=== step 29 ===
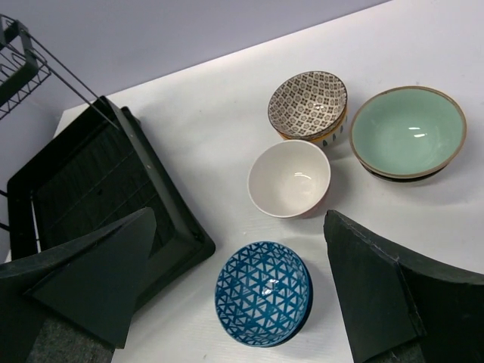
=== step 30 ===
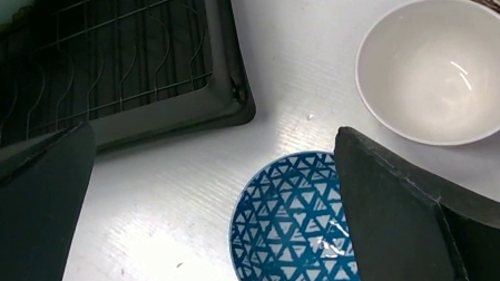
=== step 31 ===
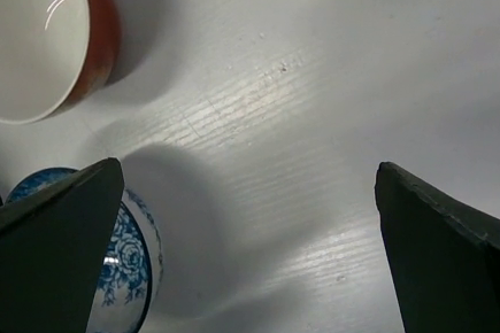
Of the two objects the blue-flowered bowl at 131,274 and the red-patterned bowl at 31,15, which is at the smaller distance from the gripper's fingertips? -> blue-flowered bowl
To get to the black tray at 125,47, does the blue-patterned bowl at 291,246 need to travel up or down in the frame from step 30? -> up
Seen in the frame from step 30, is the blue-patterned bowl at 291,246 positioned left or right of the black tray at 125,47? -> right
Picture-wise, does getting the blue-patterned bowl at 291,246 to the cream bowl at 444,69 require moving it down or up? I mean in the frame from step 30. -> up
